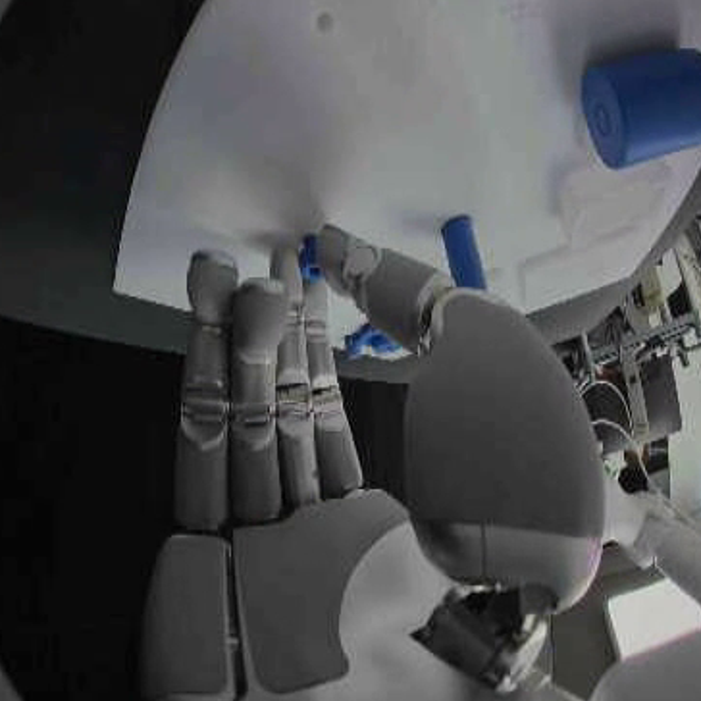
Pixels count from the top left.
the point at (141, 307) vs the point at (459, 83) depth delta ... 12.2 cm
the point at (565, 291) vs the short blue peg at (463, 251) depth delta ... 12.7 cm
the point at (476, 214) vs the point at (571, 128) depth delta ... 5.5 cm
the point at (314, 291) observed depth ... 12.8 cm
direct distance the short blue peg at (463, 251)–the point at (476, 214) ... 3.3 cm
